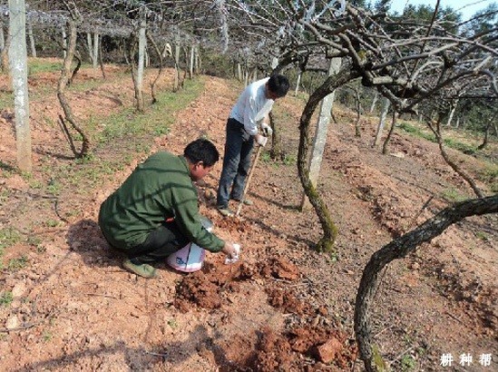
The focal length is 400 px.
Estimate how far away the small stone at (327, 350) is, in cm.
289.6
